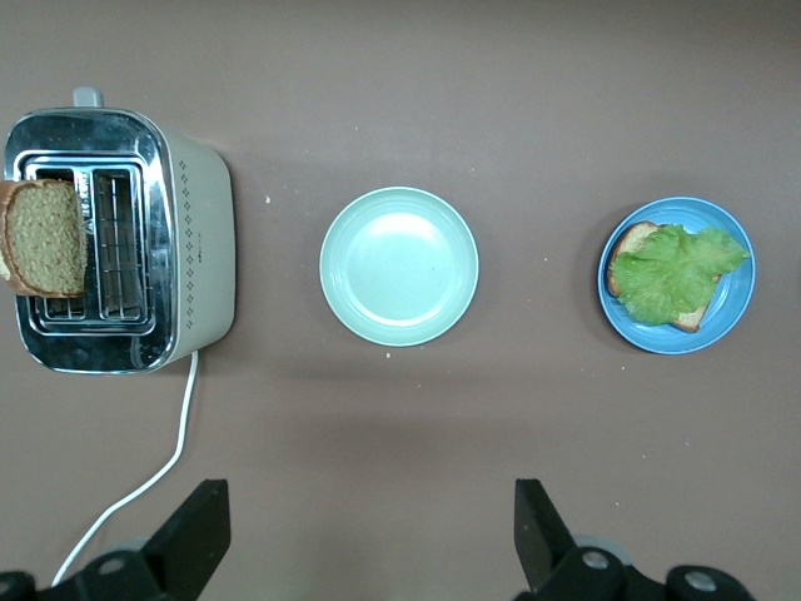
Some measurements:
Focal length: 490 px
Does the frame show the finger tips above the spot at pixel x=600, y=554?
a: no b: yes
b
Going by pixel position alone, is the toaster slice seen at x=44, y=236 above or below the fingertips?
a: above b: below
a
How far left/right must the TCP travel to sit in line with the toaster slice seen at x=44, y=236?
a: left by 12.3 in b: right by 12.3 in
a
